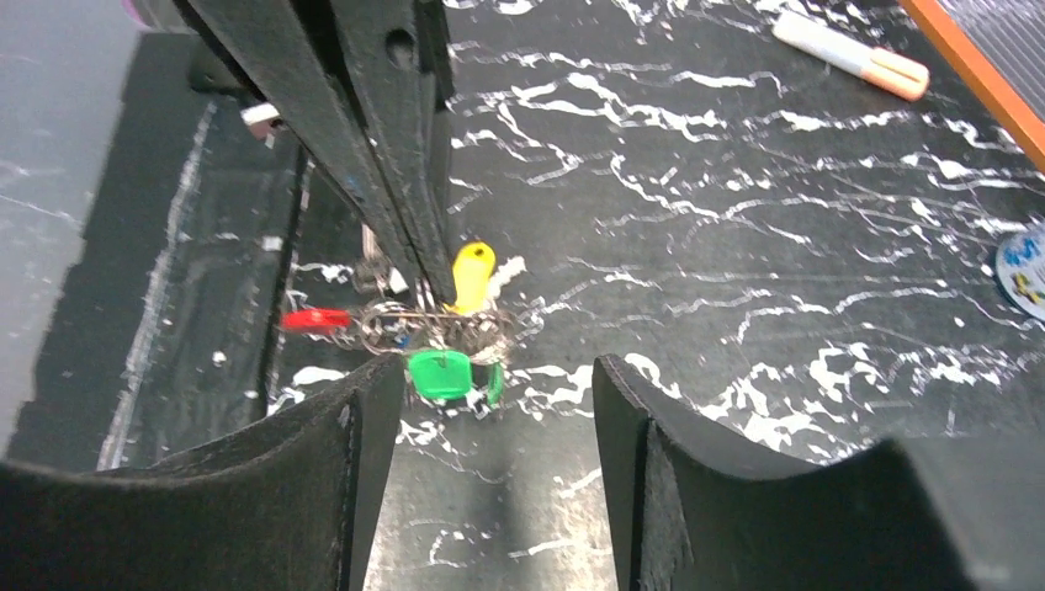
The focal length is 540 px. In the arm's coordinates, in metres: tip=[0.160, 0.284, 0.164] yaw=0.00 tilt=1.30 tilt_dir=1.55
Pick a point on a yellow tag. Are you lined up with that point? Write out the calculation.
Yellow tag: pixel (477, 259)
Going straight down, the gripper lands at: (489, 451)
Gap right in the image ≈ -0.009 m
Gap up in the image ≈ 0.111 m
Image right, in the arm's axes = (cos(yaw), sin(yaw)) = (cos(0.00), sin(0.00)) = (1.000, 0.000)
Image up, in the arm's axes = (-sin(yaw), cos(yaw)) = (0.000, 1.000)
Move = gap right × image right + gap up × image up = -0.009 × (1.000, 0.000) + 0.111 × (0.000, 1.000) = (-0.009, 0.111) m
New position = tip + move = (0.160, 0.284) + (-0.009, 0.111) = (0.151, 0.395) m
Length of the move = √((-0.009)² + 0.111²) = 0.111 m
Lined up (within 0.02 m)? 0.111 ≥ 0.02, so no
